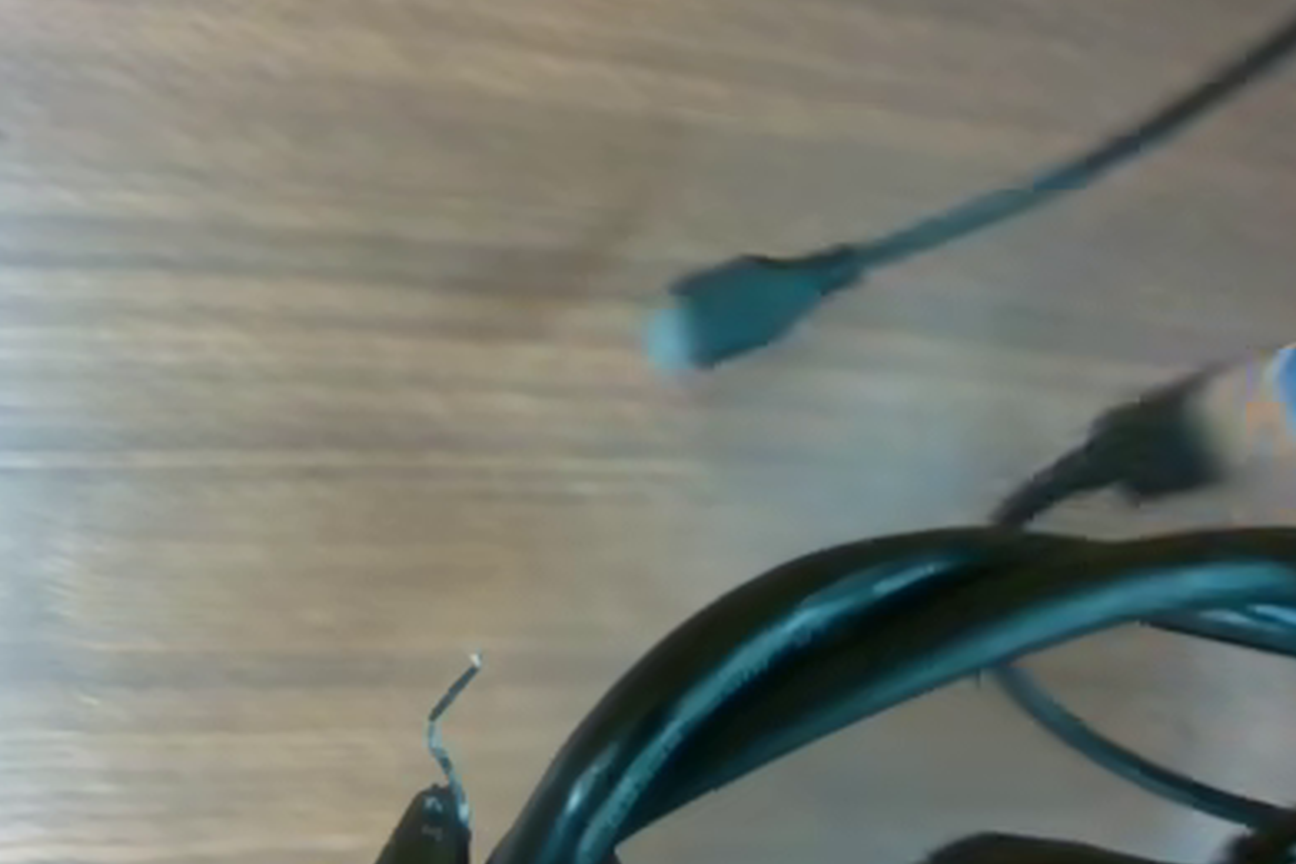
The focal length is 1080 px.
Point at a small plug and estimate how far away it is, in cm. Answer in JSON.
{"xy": [742, 300], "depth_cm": 29.7}
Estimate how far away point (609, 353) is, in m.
0.288
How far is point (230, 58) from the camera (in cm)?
26.4
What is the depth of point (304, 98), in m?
0.268
